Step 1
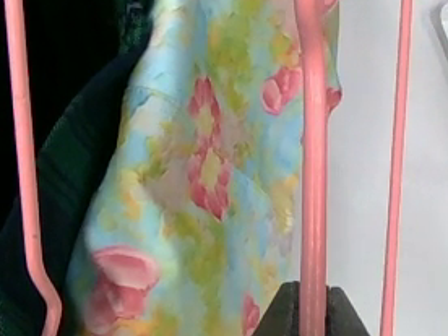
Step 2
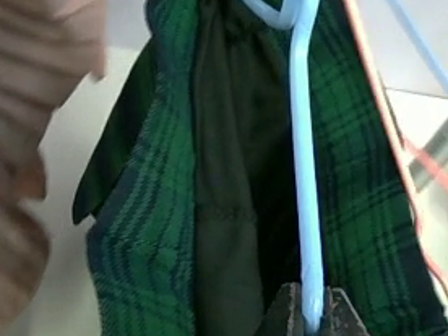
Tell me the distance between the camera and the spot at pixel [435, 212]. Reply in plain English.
Its depth is about 0.735 meters.
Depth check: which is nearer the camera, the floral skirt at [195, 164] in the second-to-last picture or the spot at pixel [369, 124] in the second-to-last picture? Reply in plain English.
Looks like the floral skirt at [195, 164] in the second-to-last picture.
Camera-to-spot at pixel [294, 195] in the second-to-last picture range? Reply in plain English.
It's roughly 0.387 meters from the lens.
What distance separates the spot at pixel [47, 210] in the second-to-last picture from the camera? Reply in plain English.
Somewhere near 0.252 meters.
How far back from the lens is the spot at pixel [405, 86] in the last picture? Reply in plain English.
0.812 meters.
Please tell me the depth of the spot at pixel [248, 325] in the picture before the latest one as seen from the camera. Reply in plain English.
0.323 meters or so.
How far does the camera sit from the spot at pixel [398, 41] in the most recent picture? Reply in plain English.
About 0.736 meters from the camera.
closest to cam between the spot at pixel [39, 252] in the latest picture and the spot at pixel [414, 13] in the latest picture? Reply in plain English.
The spot at pixel [39, 252] in the latest picture is closer to the camera.
